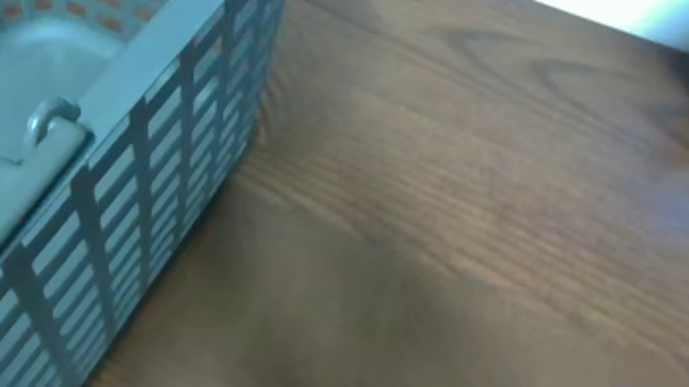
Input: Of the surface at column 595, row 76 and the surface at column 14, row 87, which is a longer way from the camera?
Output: It's the surface at column 595, row 76.
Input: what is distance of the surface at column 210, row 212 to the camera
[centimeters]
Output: 49cm from the camera.
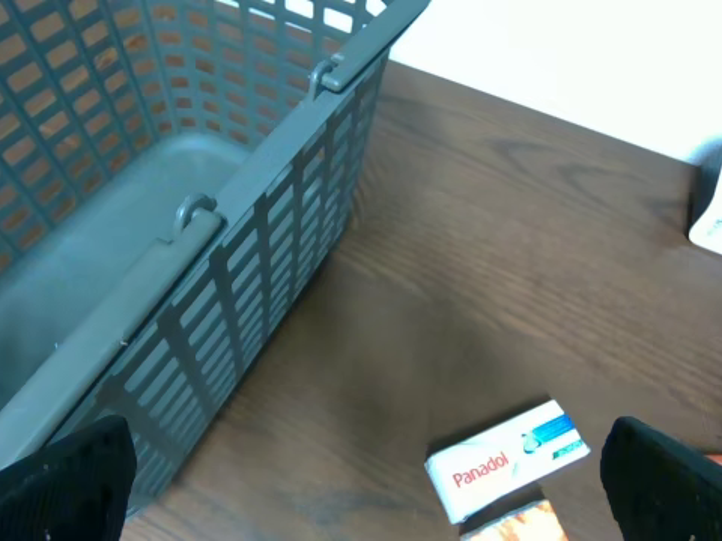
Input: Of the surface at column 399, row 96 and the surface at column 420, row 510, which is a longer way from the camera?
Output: It's the surface at column 399, row 96.
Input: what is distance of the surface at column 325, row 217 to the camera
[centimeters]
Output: 37cm from the camera.
